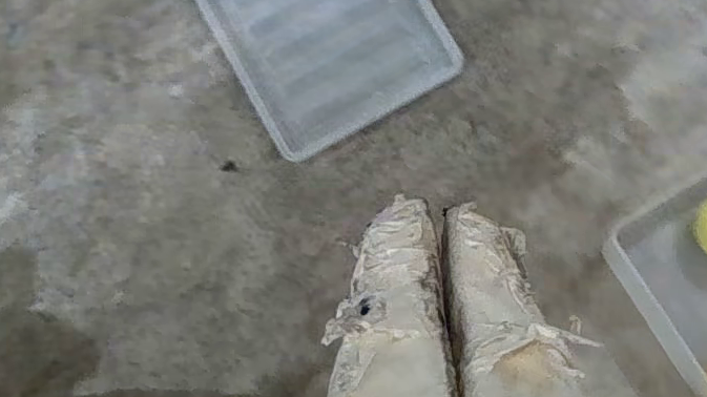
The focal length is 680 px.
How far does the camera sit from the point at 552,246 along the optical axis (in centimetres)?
57.2

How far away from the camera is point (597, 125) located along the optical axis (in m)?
0.59

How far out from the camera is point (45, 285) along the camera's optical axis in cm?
60.5

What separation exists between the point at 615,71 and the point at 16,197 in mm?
548

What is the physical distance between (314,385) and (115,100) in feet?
1.04

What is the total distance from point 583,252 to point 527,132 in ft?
0.38

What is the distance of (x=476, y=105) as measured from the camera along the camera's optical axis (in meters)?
0.60

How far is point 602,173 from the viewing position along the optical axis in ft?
1.90

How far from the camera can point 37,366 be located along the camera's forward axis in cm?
59.2

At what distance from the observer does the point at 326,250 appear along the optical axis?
0.59 m

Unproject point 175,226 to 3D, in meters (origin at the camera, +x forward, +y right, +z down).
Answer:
(0.604, -0.157, 0.026)

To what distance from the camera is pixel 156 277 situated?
59.7 centimetres

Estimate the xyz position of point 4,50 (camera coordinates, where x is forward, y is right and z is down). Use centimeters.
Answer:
(65.0, -32.3, -13.5)

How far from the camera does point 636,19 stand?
0.60m

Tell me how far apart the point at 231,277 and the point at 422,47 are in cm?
26.5

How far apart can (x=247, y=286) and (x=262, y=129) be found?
14.0cm

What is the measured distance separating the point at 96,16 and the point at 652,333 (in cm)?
57.3

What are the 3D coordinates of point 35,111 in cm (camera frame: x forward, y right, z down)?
(63.6, -29.1, -7.8)
